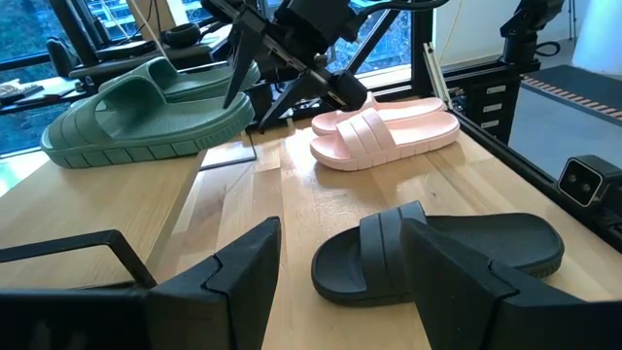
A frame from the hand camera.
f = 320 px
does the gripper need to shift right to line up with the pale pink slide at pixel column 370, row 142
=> yes
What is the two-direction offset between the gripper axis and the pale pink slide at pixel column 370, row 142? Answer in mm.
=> right by 78 millimeters and down by 60 millimeters
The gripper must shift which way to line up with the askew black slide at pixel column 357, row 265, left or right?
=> right
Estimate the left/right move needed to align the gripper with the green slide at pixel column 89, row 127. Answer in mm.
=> left by 229 millimeters
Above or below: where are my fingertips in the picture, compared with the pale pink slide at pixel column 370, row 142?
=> below
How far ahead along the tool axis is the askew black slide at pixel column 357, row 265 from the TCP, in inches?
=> 6.8 inches
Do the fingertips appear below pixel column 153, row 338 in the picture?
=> no
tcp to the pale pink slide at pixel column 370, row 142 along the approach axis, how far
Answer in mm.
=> 390 millimeters
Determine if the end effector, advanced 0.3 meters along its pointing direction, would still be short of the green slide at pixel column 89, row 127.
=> no
